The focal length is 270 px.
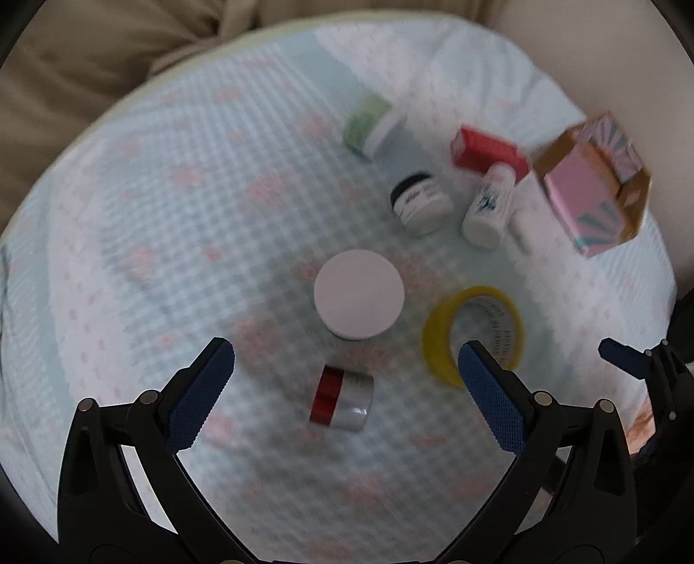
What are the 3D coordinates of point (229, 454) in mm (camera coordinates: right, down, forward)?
(-110, 174, 188)

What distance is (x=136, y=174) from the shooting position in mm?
260

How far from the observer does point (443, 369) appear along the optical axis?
204 mm

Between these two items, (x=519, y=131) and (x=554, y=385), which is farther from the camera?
(x=519, y=131)

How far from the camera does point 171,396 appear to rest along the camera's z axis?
0.065 m

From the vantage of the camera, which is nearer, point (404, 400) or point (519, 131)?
point (404, 400)

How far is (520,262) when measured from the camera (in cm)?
26.1

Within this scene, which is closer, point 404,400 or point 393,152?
point 404,400

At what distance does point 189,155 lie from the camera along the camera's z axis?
27.1cm

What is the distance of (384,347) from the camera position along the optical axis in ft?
0.749

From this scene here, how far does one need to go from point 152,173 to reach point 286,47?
0.319 meters

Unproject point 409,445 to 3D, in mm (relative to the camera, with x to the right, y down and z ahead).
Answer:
(58, 162, 202)

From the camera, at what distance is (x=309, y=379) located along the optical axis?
0.708 ft

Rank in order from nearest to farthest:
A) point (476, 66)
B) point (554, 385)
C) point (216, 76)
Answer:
point (554, 385)
point (216, 76)
point (476, 66)

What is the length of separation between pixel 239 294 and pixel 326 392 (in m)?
0.119

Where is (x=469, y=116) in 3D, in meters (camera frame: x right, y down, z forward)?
(0.185, -0.231, 0.321)

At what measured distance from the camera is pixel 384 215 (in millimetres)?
264

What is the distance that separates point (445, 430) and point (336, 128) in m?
0.354

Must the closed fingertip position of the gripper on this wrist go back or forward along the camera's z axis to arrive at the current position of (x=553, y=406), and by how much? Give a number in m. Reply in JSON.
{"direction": "back", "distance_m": 0.074}

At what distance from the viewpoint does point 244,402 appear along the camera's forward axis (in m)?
0.205

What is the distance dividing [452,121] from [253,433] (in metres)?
0.444

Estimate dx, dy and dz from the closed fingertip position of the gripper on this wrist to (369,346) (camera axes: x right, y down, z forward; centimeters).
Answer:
(2.0, 3.3, 9.7)

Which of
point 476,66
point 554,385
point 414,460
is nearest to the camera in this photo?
point 414,460

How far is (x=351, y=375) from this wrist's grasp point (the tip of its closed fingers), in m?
0.078

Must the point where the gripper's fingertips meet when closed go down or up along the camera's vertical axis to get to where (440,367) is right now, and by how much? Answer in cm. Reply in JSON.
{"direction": "down", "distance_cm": 4.9}

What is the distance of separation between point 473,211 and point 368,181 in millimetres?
116

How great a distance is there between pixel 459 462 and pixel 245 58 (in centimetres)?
65.0
